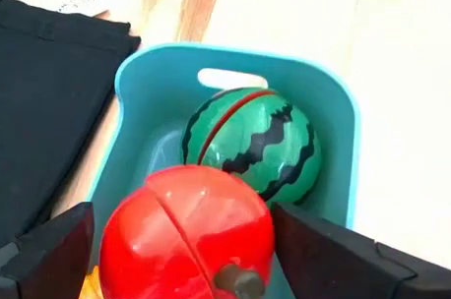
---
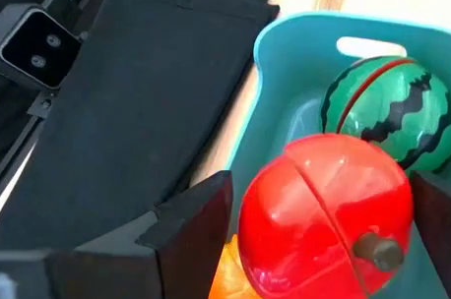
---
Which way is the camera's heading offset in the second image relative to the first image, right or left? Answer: Left.
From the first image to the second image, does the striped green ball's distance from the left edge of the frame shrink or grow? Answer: Grow.
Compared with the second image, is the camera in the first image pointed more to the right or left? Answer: Right.
